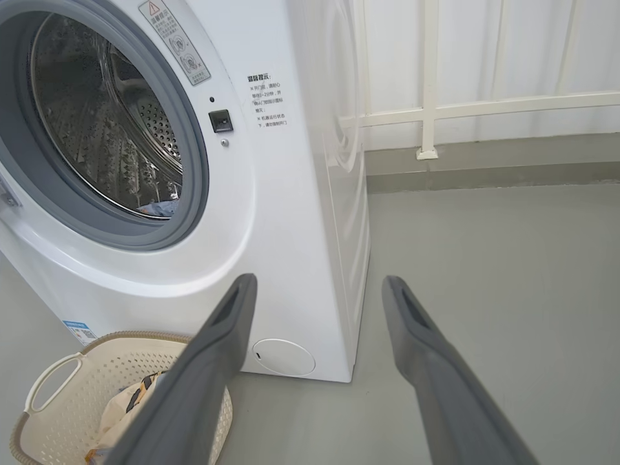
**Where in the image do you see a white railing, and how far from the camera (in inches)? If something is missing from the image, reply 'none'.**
(542, 103), 36.7 inches

